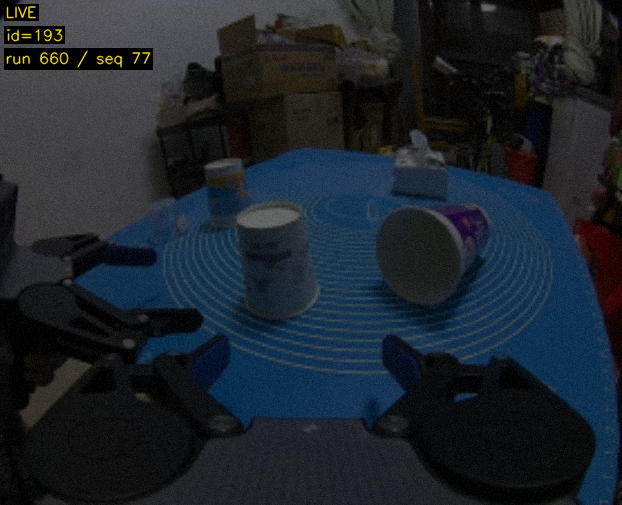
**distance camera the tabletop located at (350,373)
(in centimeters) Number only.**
19.0

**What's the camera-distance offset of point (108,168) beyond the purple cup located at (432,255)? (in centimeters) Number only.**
86.8

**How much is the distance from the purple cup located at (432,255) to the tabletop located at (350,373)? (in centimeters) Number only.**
10.8

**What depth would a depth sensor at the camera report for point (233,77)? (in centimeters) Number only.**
99.0

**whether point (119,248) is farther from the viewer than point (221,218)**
No.

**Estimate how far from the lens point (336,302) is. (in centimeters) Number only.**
25.2

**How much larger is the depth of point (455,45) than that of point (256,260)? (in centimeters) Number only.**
179.9

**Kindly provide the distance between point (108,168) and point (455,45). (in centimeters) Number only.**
320.6

